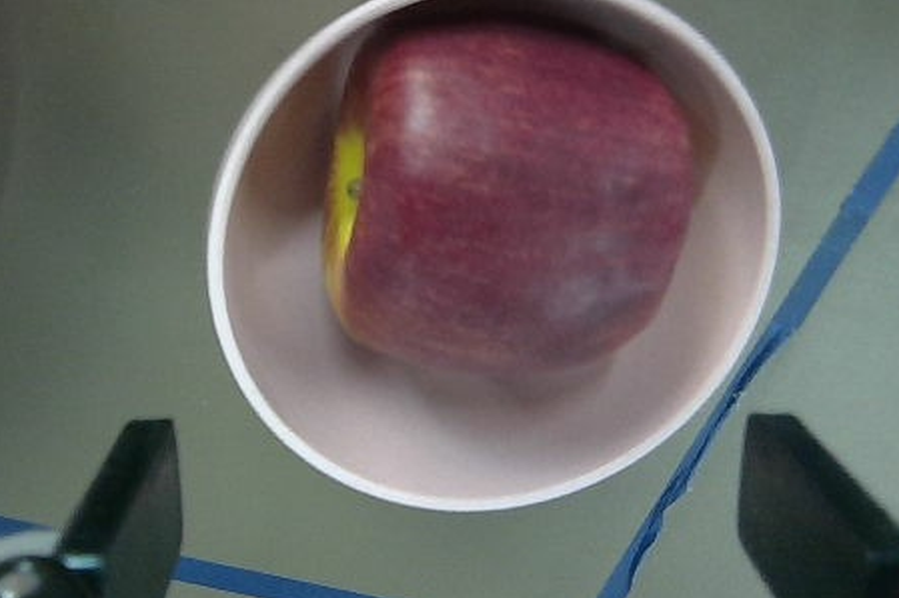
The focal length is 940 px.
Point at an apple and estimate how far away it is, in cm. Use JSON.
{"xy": [513, 173], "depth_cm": 18.4}
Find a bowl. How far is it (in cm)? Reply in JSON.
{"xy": [409, 437], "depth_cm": 22.7}
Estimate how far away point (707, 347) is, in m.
0.22
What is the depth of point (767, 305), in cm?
27.2
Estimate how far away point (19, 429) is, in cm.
26.2
